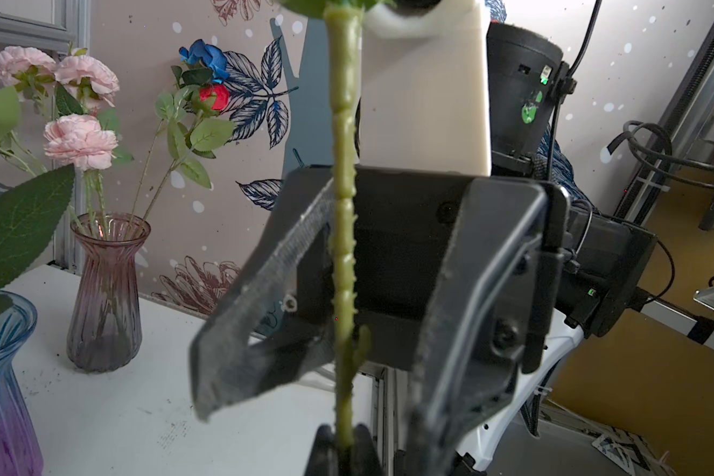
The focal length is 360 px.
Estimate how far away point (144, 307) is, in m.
0.714
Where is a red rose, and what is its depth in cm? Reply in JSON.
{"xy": [218, 89], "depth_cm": 60.4}
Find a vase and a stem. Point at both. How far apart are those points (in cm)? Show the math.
Vase: at (103, 338), depth ≈ 54.5 cm
Stem: at (344, 18), depth ≈ 6.8 cm
Gap across the image ≈ 40.1 cm
Depth gap = 54.5 - 6.8 = 47.7 cm
Straight-line distance = sqrt(gap across the image^2 + depth gap^2) = sqrt(40.1^2 + 47.7^2) = 62.3 cm
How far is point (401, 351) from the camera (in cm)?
13.4
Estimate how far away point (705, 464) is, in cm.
76.0
